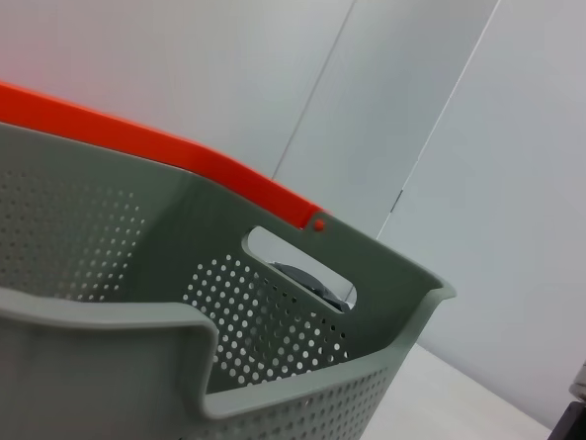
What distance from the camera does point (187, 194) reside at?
0.511m

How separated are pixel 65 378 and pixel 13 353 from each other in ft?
0.054

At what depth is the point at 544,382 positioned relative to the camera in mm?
858

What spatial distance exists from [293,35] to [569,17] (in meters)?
0.461

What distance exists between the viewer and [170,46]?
0.485 metres

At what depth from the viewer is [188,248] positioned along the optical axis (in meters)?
0.517

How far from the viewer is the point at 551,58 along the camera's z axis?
85.0 centimetres

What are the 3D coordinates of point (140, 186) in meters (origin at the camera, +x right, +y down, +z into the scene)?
(-0.121, -0.027, 0.477)

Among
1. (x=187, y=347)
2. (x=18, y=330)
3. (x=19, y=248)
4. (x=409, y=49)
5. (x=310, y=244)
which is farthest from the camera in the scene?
(x=409, y=49)

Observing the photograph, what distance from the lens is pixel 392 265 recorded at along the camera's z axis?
1.438 ft

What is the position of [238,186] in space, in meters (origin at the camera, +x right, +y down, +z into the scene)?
(-0.046, -0.029, 0.509)

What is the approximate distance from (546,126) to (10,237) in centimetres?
72.0

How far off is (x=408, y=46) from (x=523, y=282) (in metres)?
0.374

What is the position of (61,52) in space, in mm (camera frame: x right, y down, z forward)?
(-159, -115, 417)

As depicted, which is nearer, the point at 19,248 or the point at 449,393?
the point at 19,248

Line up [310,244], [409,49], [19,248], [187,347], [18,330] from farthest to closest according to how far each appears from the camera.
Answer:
1. [409,49]
2. [310,244]
3. [19,248]
4. [187,347]
5. [18,330]

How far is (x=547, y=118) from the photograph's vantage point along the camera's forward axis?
0.855 m

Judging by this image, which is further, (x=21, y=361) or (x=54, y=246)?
(x=54, y=246)

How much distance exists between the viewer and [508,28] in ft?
2.882

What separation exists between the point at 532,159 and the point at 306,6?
44.7 cm

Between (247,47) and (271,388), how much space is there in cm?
39.3

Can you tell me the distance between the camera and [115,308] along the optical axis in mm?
147

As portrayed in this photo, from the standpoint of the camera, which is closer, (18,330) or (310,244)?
(18,330)
